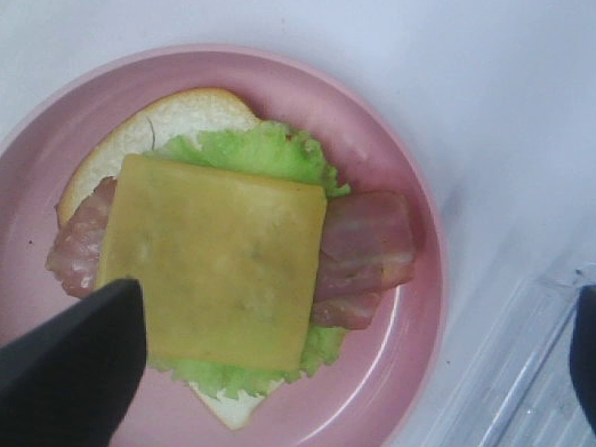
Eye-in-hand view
Prompt: Measure how far the bread seen at (192, 111) sits above or below the gripper's centerline in the wrist view. (in centimetres)
Response: up 1.0 cm

Prompt: How far left or right, up or down, and forward or back must the fingertips move to reach the pink plate seen at (331, 420) in centimetres?
Response: left 1.3 cm, down 13.4 cm and forward 11.3 cm

Prompt: Is the gap between the fingertips and the lettuce seen at (270, 150) smaller than 10 cm? Write 1 for yes and 0 for no.
Response: 0

Prompt: how far till the fingertips are even with the bread seen at (192, 111)
(in centimetres)
Response: approximately 14.0 cm

Prompt: If the gripper moves 7.5 cm in the direction it points, is it still short of the cheese seen at (219, 245), or not? Write 1 for yes and 0 for no.
Response: 1

Prompt: does the tool need to go right to center on the bread seen at (192, 111)
Write 1 for yes and 0 for no.
Response: 0

